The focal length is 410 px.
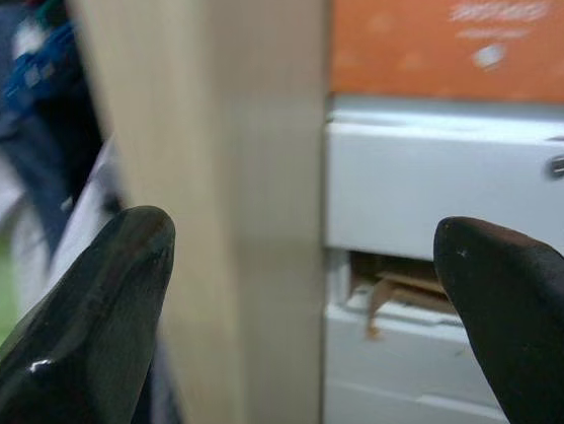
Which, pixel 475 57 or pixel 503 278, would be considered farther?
pixel 475 57

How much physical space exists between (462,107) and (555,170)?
9.6 cm

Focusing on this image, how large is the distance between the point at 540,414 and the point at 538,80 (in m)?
0.347

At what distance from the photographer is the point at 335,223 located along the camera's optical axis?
448mm

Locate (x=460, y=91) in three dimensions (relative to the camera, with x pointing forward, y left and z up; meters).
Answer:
(0.358, -0.155, 0.104)

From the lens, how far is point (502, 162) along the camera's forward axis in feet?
1.199

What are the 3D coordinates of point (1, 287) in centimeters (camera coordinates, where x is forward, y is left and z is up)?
(45.2, 30.8, -8.3)

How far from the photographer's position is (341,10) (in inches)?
13.69

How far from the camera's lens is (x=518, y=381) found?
0.072 metres

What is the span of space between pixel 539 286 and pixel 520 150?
0.339 meters

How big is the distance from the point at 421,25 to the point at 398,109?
7.5 cm

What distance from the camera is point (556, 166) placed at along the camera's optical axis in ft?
1.169

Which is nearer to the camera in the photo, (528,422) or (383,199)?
(528,422)

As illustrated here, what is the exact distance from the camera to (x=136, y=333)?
0.075 meters

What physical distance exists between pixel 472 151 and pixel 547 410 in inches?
13.32

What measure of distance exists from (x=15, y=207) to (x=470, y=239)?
0.468 m

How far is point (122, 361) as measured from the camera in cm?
6.9

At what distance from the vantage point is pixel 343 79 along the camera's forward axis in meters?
0.381

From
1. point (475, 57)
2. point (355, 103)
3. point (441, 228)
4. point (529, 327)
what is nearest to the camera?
point (529, 327)

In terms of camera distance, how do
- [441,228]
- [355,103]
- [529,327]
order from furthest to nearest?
[355,103] > [441,228] > [529,327]

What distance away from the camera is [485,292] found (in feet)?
0.267

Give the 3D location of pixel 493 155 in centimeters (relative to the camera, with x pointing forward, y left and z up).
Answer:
(36.4, -18.6, 4.9)
